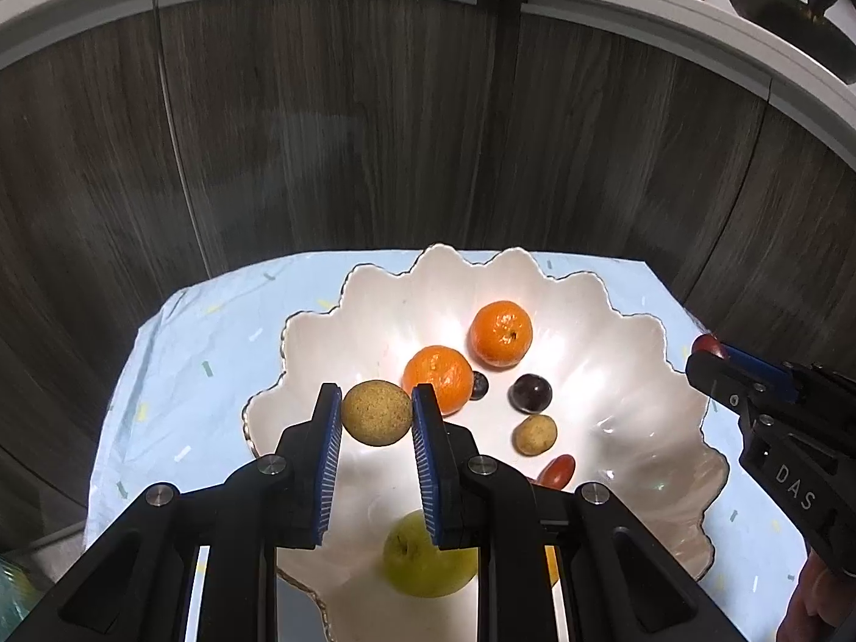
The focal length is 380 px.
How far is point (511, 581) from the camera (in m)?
0.043
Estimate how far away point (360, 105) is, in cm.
38.6
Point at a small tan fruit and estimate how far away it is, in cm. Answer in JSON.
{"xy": [535, 435], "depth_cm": 20.6}
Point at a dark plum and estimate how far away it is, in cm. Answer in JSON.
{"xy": [530, 393], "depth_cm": 22.8}
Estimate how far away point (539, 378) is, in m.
0.230
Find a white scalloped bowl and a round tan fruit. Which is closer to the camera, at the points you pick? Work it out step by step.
White scalloped bowl: pixel (625, 325), depth ≈ 23.6 cm
Round tan fruit: pixel (376, 411), depth ≈ 10.6 cm
Depths: 10.6 < 23.6
Closer: round tan fruit
